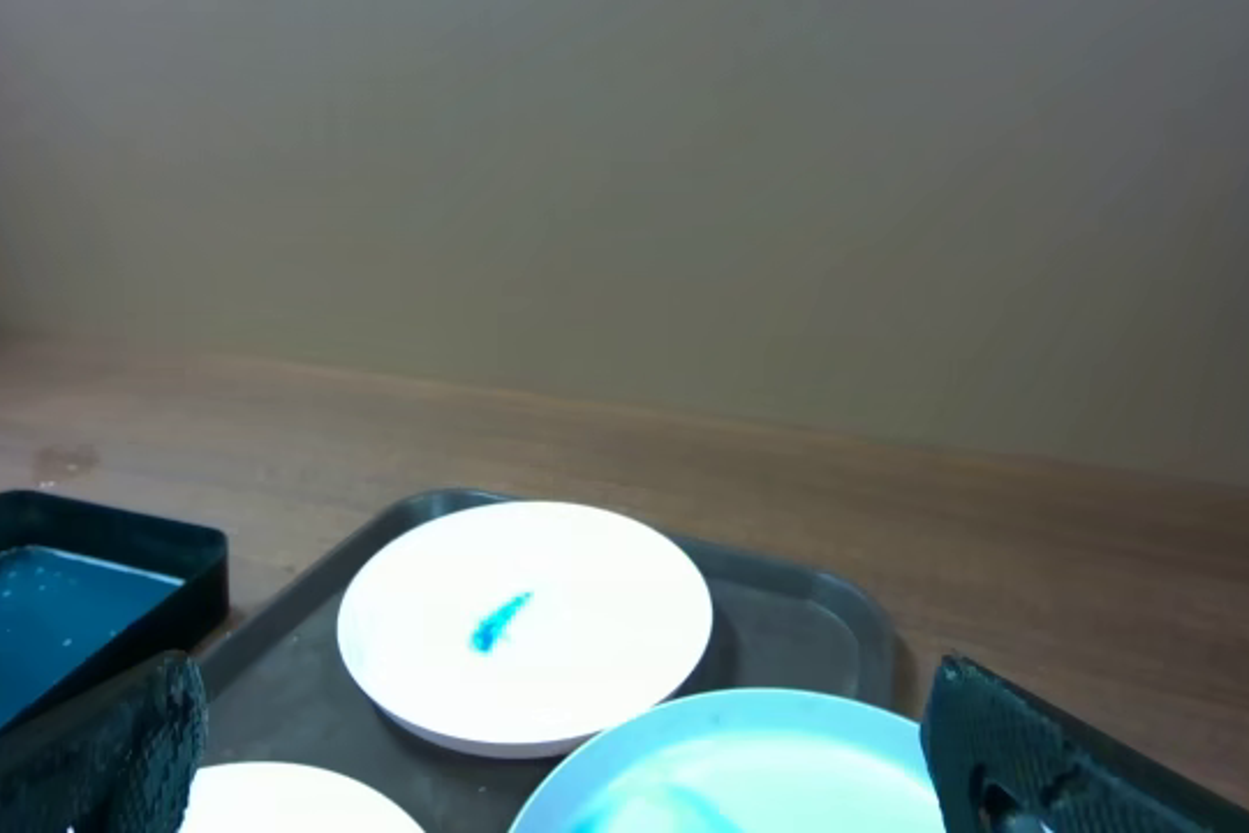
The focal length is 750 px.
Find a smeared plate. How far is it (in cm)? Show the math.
Position in the image: (528, 612)
Opposite edges: (338, 630), (708, 630)
Apparent size = 708 - 338 = 370 px
Real size: about 17.6 cm
Depth = focal length * real size / apparent size = 750 * 17.6 / 370 = 35.7 cm
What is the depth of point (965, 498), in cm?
50.3
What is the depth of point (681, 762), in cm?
29.8
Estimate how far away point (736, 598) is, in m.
0.409
